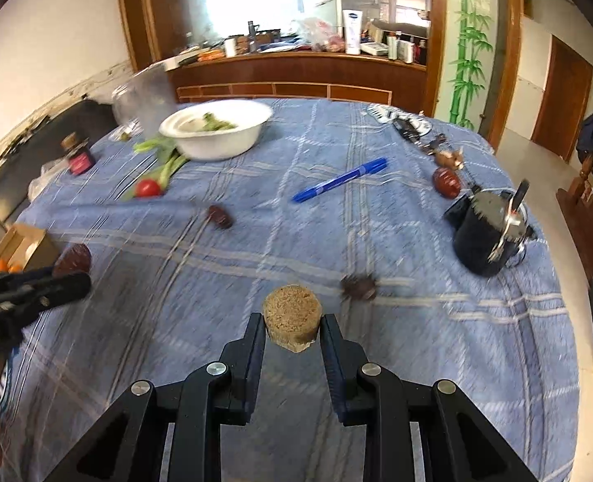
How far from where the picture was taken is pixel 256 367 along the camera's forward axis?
0.271 ft

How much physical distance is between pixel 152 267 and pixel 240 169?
0.522 feet

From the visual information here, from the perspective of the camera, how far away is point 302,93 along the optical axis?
769 mm

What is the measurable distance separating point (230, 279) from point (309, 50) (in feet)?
2.829

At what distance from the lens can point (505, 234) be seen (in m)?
0.141

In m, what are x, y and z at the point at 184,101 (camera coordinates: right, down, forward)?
(-0.534, -0.683, 1.003)

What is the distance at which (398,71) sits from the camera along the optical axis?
0.604 meters

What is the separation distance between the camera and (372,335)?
155 millimetres

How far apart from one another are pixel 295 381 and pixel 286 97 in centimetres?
89.2

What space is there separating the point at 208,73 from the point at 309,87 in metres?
0.452

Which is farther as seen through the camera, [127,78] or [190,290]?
[127,78]

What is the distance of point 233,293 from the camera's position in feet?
0.602

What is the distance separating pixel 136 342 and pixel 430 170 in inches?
14.44

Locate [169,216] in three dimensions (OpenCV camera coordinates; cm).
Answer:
(-13.6, -2.8, 24.7)

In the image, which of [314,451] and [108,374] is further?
[108,374]

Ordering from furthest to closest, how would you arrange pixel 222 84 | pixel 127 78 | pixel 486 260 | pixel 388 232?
pixel 127 78 → pixel 222 84 → pixel 388 232 → pixel 486 260

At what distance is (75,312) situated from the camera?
0.166m

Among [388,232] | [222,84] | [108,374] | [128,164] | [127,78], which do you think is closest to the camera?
[108,374]

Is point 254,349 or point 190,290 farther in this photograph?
point 190,290

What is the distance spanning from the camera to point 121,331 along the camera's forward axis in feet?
0.521

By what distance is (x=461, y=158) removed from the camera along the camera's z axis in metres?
0.261

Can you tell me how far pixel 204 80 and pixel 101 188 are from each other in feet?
2.717

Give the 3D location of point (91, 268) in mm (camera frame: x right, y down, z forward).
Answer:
(-216, 26, 201)
